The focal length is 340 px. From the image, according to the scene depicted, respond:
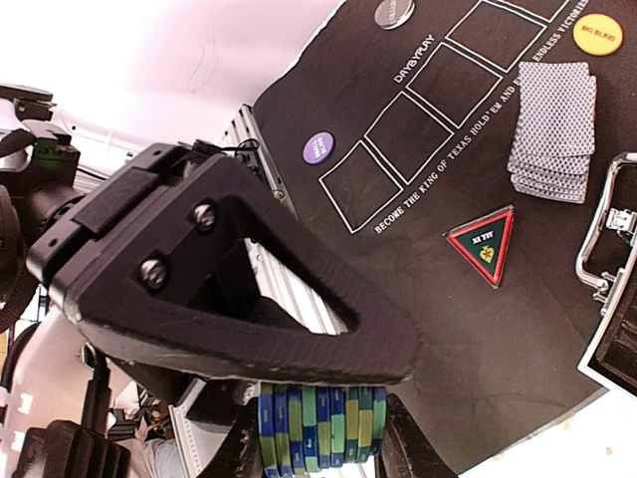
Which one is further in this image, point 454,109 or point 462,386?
point 454,109

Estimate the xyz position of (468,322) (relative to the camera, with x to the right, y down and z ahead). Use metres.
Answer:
(0.124, 0.071, 0.260)

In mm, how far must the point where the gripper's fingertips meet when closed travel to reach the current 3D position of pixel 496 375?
205

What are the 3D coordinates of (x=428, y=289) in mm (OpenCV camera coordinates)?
(97, 47, 293)

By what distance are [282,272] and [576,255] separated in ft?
1.15

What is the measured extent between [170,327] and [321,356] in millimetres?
32

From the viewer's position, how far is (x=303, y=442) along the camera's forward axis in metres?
0.07

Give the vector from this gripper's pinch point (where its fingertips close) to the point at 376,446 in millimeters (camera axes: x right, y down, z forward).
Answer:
(13, 0, -21)

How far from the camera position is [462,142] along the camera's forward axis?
0.29 m

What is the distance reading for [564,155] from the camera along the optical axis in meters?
0.20

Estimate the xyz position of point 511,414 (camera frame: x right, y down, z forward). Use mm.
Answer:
(151, 140, 214)

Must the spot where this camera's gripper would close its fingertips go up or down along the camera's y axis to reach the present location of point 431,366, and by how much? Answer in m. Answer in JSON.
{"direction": "down", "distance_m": 0.061}

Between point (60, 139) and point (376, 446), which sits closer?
point (376, 446)

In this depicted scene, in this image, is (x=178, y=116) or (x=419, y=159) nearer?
(x=419, y=159)

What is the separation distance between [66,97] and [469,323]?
0.74 meters

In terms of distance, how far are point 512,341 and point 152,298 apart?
25.7 cm

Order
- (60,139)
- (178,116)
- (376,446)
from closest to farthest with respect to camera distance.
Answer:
(376,446), (60,139), (178,116)

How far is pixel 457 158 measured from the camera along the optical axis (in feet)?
0.97

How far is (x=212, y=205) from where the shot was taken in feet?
0.29

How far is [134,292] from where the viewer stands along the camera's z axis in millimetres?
66

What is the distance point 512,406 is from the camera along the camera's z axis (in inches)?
8.46

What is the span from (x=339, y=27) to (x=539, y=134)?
38.1 centimetres

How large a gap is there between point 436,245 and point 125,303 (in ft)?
0.91

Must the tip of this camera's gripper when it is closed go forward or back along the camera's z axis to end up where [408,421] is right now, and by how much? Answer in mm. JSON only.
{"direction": "back", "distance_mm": 24}

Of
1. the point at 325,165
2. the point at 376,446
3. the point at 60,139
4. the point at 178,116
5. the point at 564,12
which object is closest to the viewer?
the point at 376,446

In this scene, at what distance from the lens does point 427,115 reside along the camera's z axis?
0.33 metres

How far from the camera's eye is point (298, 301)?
419 millimetres
